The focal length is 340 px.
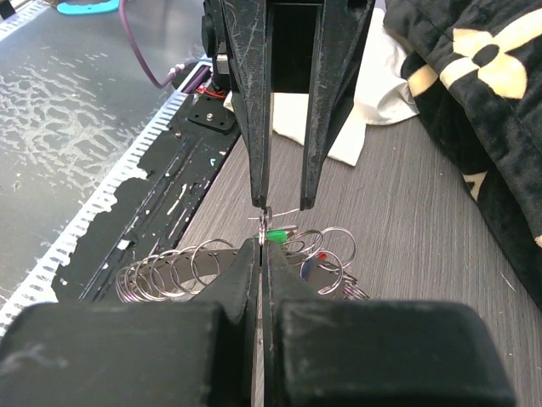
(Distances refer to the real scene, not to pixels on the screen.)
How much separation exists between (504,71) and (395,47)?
0.193 meters

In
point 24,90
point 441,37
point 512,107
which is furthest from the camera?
point 24,90

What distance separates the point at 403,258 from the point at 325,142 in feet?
1.002

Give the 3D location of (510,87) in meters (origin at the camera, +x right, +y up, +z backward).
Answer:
(0.261, 0.127, -0.366)

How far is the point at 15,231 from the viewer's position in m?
0.380

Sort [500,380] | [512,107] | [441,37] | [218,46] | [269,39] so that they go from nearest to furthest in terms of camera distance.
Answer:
[500,380] → [269,39] → [512,107] → [218,46] → [441,37]

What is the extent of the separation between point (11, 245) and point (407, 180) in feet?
1.631

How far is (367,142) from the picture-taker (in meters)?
0.495

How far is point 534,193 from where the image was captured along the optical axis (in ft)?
1.068

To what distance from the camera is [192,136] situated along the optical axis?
1.565ft

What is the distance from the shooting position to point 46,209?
0.398m

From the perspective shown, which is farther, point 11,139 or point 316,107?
point 11,139

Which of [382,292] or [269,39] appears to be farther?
[382,292]

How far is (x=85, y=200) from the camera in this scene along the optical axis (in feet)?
1.338

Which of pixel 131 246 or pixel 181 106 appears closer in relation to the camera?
pixel 131 246

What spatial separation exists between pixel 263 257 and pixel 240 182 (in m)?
0.325

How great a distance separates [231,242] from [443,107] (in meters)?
0.338

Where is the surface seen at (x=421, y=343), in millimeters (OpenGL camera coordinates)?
(14, -13, -32)

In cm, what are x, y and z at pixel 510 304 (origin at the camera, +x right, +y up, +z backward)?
(26.9, -11.3, -37.3)

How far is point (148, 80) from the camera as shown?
0.537m

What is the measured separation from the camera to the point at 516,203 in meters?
0.361

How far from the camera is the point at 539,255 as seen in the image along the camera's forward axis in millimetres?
345

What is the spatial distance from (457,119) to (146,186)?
410mm
